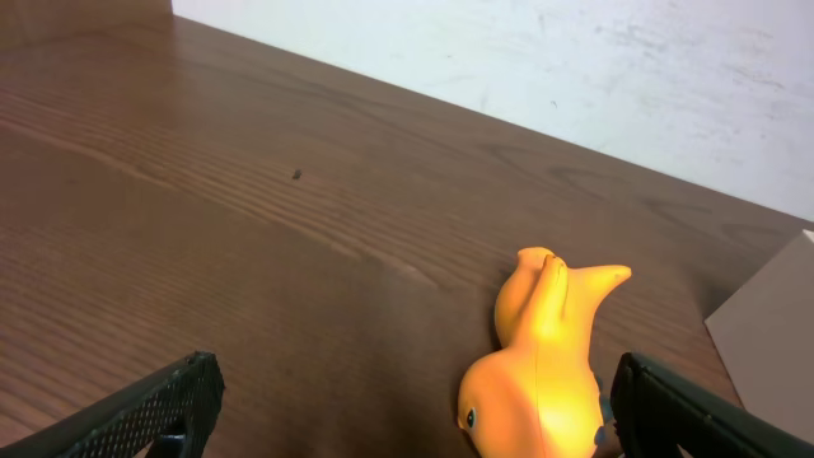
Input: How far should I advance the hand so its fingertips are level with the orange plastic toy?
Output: 5.9 centimetres
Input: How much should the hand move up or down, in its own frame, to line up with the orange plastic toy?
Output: Down 8.3 centimetres
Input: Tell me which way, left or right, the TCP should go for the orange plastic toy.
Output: Right
